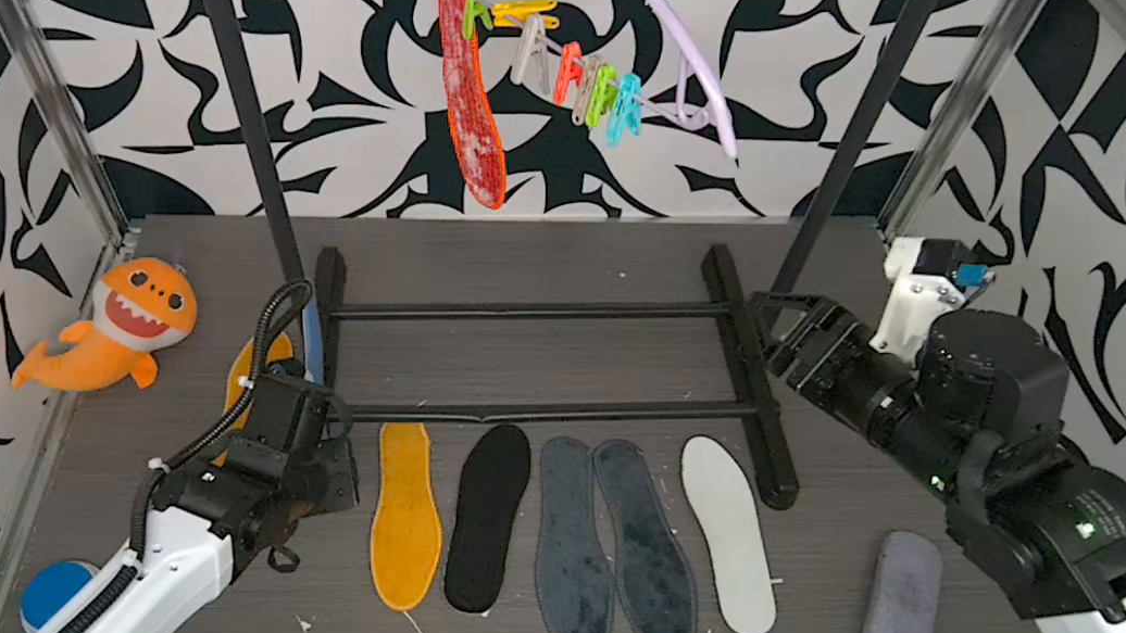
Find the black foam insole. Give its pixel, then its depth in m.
(497, 472), 0.979 m
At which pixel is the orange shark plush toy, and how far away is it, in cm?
(146, 306), 102.5 cm
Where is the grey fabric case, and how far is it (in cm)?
(898, 622), 83.5 cm
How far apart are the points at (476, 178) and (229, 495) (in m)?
0.448
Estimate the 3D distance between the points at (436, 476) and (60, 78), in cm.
70.9
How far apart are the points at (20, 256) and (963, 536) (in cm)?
103.2
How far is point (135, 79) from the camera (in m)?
1.081
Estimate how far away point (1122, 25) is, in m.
0.820
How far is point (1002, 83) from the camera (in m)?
1.051
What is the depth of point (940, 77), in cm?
108.7
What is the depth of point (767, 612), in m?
0.867
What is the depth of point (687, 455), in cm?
97.5
